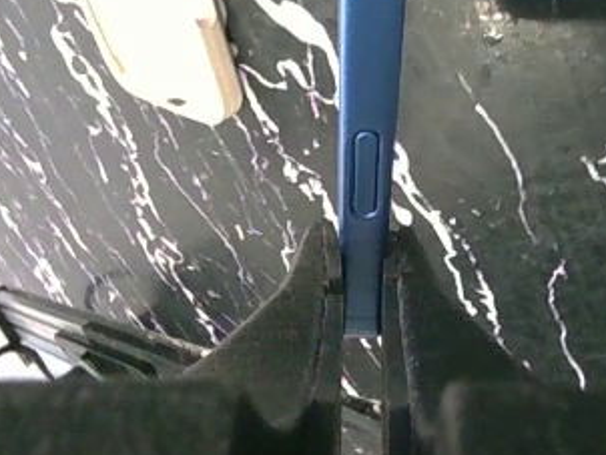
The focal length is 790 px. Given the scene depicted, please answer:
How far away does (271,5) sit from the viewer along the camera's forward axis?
239 millimetres

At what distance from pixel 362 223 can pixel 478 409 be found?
79mm

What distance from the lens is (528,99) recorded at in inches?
7.41

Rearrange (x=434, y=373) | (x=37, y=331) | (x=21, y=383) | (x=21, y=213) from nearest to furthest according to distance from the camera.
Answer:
(x=21, y=383)
(x=434, y=373)
(x=21, y=213)
(x=37, y=331)

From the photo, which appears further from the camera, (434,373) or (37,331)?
(37,331)

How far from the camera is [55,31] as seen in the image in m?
0.369

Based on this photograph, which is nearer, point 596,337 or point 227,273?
point 596,337

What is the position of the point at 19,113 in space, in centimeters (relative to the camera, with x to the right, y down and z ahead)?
(-16.8, -6.9, 47.8)

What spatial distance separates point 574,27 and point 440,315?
0.097 metres

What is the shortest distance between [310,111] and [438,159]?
0.172 ft

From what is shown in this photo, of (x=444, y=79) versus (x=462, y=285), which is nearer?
(x=444, y=79)

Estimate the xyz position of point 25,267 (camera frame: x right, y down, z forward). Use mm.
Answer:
(-238, 32, 710)

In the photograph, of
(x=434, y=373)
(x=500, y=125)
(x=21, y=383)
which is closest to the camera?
(x=21, y=383)

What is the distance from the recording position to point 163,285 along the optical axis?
471 mm

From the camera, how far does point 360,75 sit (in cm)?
9.4

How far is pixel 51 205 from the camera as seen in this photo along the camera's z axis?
1.771 feet

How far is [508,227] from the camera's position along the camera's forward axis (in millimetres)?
223

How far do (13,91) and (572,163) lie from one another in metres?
0.365

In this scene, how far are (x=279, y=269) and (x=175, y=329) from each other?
0.580 ft

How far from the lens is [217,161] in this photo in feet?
1.078

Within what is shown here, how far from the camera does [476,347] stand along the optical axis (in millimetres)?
88

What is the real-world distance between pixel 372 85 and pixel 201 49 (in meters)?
0.180

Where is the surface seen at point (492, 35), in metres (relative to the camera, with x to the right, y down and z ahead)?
(0.046, -0.047, 0.184)
